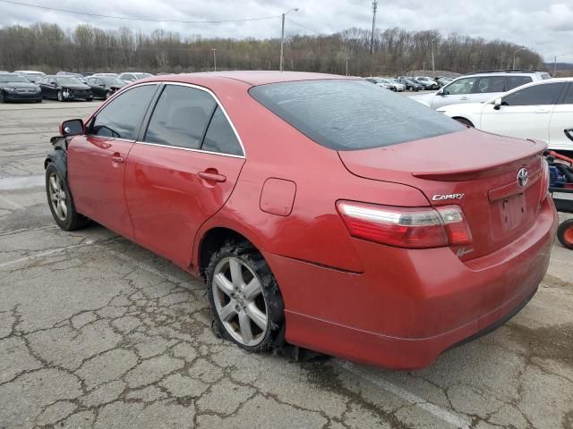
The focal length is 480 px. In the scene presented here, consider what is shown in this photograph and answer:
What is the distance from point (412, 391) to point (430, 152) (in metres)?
1.26

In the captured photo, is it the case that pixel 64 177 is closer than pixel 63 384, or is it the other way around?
pixel 63 384

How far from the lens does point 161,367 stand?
2.75m

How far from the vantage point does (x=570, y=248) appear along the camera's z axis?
4637mm

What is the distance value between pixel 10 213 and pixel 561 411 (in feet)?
19.5

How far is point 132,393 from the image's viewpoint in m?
2.52

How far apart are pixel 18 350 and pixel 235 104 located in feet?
6.54

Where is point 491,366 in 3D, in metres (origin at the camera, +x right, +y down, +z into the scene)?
(1.17, 0.87, 2.73)

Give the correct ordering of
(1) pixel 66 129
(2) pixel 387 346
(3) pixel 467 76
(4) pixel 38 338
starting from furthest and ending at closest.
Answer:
(3) pixel 467 76 > (1) pixel 66 129 > (4) pixel 38 338 > (2) pixel 387 346

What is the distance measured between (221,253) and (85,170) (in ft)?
6.70

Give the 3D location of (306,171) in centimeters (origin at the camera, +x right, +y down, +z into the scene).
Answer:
(10, -21, 234)

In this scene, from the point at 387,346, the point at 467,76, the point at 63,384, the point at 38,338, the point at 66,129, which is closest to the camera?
the point at 387,346

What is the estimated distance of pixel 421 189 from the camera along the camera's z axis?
2049 millimetres

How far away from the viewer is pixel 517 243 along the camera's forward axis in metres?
2.47

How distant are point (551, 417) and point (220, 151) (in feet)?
7.29

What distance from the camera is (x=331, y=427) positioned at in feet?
7.45

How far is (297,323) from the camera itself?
7.96 ft

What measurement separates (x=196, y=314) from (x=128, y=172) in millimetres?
1163

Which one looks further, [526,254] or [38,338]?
[38,338]

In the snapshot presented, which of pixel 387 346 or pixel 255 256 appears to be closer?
pixel 387 346

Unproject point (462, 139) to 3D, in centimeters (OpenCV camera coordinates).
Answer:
(102, -43, 279)

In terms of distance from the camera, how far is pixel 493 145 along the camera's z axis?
268 cm

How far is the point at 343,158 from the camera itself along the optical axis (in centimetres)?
230
